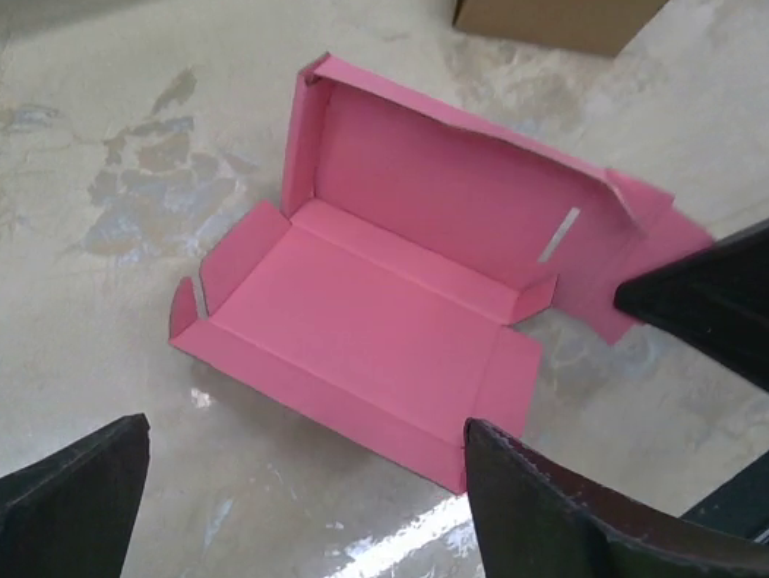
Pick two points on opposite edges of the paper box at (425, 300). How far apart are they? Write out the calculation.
True size ~ 13.7 cm
Endpoints: (353, 440), (512, 133)
Size in pixels = sqrt((512 - 353)**2 + (440 - 133)**2) = 346 px
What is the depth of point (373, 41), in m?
0.334
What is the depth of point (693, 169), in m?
0.348
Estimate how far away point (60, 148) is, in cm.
29.0
